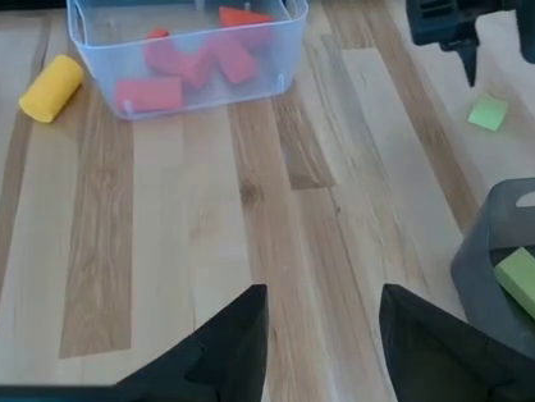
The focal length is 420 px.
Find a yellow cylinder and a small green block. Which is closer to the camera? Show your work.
Yellow cylinder: pixel (42, 101), depth ≈ 36.1 cm
Small green block: pixel (487, 117), depth ≈ 40.2 cm
Compare the depths: 36.1 < 40.2
Closer to the camera: yellow cylinder
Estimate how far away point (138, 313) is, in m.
0.290
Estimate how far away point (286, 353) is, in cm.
28.2
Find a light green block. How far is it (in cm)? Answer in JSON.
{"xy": [531, 286], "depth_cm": 29.9}
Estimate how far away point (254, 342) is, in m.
0.082
